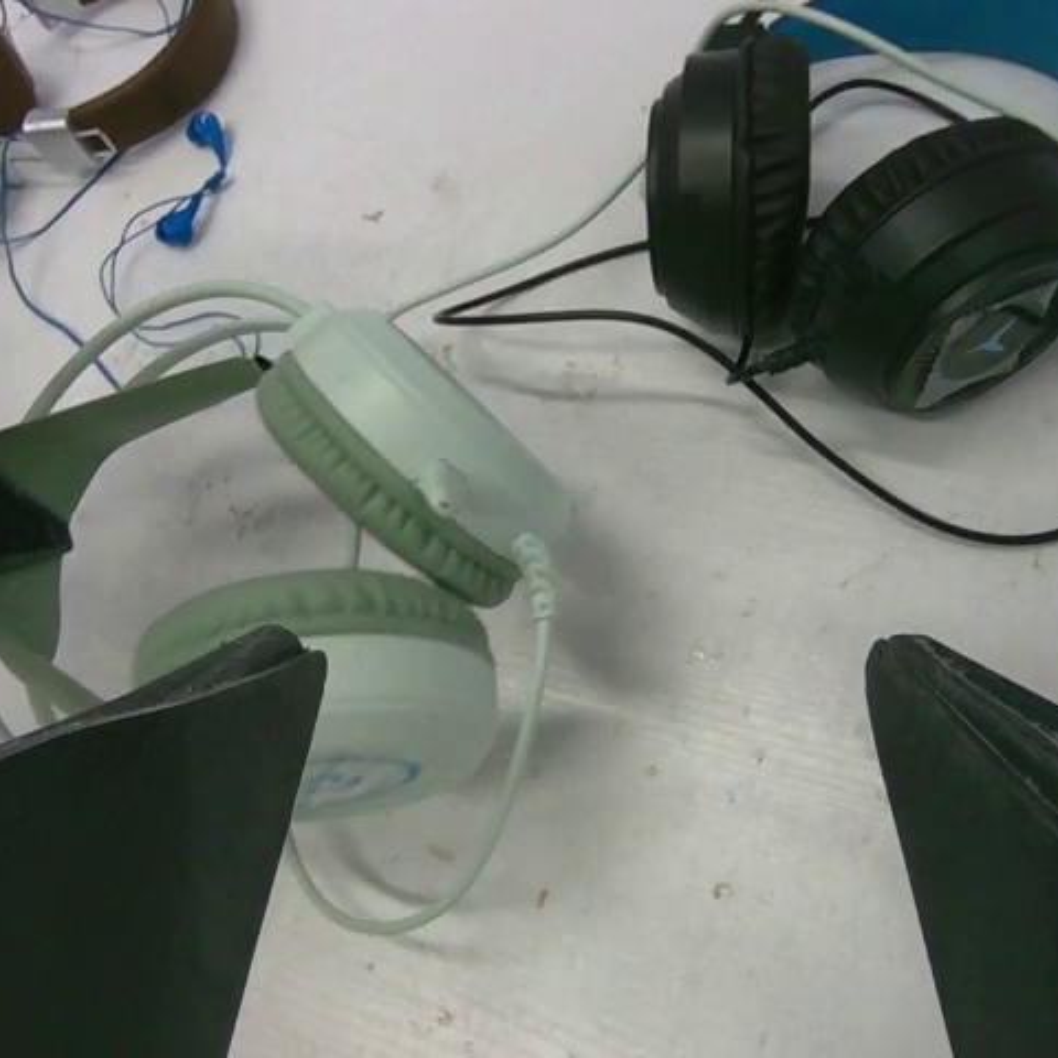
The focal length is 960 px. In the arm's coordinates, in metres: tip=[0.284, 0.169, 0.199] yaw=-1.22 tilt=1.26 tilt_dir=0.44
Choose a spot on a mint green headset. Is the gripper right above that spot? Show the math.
Mint green headset: pixel (378, 424)
Where the gripper would land: (756, 786)
Offset right in the picture ≈ -0.092 m
Offset up in the picture ≈ 0.094 m
Picture right, in the arm's axes = (cos(yaw), sin(yaw)) = (cos(-1.22), sin(-1.22)) = (0.344, -0.939)
Picture up, in the arm's axes = (-sin(yaw), cos(yaw)) = (0.939, 0.344)
Move = offset right × picture right + offset up × picture up = -0.092 × (0.344, -0.939) + 0.094 × (0.939, 0.344) = (0.057, 0.119) m
Target = tip + move = (0.284, 0.169) + (0.057, 0.119) = (0.341, 0.288) m
Distance to move = √(0.057² + 0.119²) = 0.132 m
Lined up (within 0.02 m)? 0.132 ≥ 0.02, so no
